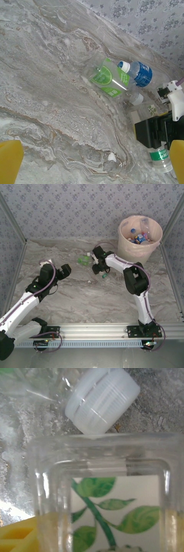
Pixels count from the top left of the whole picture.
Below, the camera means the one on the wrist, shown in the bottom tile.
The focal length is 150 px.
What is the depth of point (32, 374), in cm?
9.2
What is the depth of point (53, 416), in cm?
9.6
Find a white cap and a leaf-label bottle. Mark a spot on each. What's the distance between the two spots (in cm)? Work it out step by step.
White cap: at (102, 398), depth ~ 5.4 cm
Leaf-label bottle: at (115, 509), depth ~ 4.8 cm
Offset in the image plane ~ 3.8 cm
Depth offset = 5.4 - 4.8 = 0.6 cm
Total distance = sqrt(offset in the image plane**2 + depth offset**2) = sqrt(3.8**2 + 0.6**2) = 3.8 cm
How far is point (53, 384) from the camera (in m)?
0.09
